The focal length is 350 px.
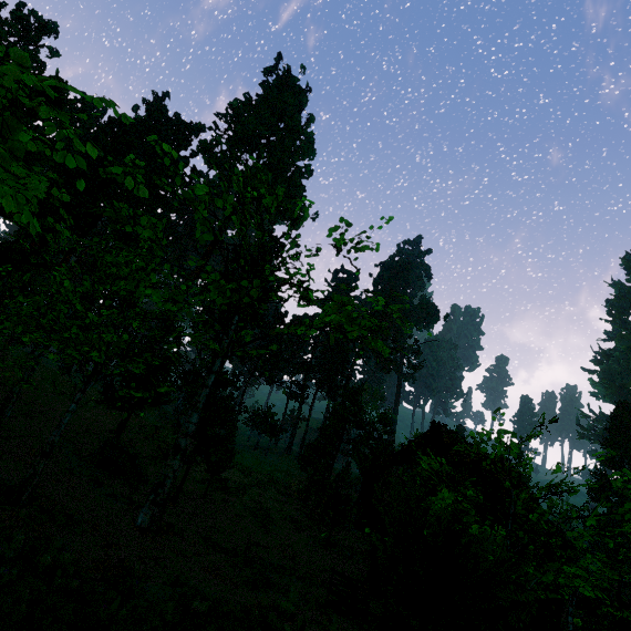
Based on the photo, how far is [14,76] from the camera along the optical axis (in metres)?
2.50

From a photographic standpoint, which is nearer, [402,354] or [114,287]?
[114,287]

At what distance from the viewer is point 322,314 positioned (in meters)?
13.1

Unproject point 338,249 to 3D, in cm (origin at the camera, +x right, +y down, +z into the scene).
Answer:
(82, -245, 1306)

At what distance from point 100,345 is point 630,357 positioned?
341 feet

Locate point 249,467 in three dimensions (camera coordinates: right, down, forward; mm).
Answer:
(-6572, 14993, 35357)

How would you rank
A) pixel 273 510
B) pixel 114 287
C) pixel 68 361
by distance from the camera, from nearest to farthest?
pixel 68 361 < pixel 114 287 < pixel 273 510

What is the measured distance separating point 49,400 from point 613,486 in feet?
111

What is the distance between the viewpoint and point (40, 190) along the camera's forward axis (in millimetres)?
2968

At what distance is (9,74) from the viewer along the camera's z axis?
2488mm

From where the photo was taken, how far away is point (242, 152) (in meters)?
47.7

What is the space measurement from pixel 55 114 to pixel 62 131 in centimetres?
13

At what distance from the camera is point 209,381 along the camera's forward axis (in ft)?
42.8

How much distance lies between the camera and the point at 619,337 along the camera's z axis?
8161cm

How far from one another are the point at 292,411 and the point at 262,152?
49.8 metres

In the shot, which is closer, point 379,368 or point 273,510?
point 273,510

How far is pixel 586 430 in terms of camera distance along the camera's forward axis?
8146cm

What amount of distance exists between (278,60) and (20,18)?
108ft

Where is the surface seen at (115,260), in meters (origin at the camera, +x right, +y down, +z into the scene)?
(-7.85, -2.16, 13.57)

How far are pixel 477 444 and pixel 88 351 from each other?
8982mm

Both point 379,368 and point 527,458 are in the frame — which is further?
point 379,368

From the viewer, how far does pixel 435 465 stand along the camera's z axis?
5762 millimetres

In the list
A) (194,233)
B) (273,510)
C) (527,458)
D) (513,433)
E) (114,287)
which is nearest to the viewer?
(513,433)
